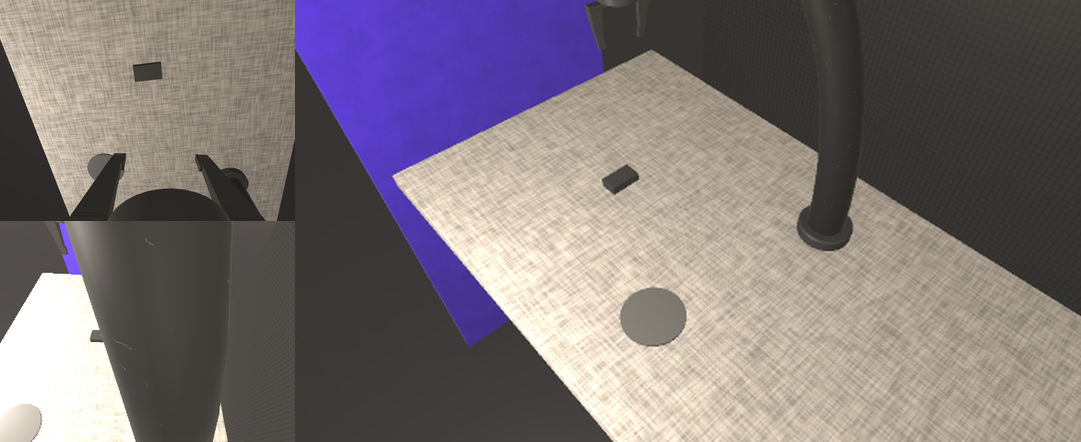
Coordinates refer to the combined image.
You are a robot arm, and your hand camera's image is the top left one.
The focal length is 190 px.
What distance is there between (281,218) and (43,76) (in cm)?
109.2

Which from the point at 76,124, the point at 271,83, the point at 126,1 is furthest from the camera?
the point at 76,124

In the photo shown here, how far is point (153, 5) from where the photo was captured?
351mm

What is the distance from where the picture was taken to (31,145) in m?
1.605

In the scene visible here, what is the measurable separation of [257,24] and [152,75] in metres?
0.216

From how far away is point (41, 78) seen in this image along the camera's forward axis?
0.413m

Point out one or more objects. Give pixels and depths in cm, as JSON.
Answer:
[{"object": "block", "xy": [147, 71], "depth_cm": 38.2}]

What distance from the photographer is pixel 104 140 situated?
0.472 meters

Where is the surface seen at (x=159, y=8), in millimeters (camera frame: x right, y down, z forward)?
(22, -189, 352)

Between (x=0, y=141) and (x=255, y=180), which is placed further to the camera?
(x=0, y=141)

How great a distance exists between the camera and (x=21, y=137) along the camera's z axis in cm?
157.7

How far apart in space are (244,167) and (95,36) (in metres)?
0.470

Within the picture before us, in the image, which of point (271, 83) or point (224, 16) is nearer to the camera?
point (224, 16)

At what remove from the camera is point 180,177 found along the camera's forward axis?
0.509 m

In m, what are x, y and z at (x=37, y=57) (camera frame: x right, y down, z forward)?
(-0.226, -0.111, 0.395)

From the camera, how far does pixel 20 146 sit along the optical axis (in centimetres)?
161.1

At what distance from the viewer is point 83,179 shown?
0.523 metres

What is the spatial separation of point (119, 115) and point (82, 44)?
0.169 metres
